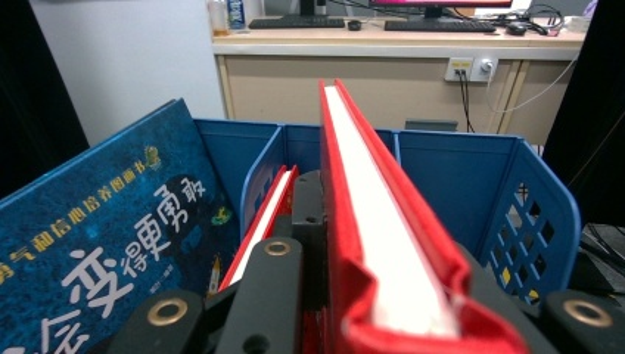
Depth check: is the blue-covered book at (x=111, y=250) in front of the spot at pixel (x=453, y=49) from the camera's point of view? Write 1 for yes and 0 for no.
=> 1
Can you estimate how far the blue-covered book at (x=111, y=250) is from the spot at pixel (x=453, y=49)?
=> around 128.8 cm
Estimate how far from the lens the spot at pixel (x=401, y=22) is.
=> around 140.8 cm
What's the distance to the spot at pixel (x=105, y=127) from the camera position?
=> around 159.2 cm
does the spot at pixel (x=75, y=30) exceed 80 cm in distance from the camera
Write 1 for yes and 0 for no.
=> 1
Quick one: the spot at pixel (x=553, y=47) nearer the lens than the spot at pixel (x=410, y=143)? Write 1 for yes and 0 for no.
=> 0
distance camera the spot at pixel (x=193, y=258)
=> around 23.6 cm
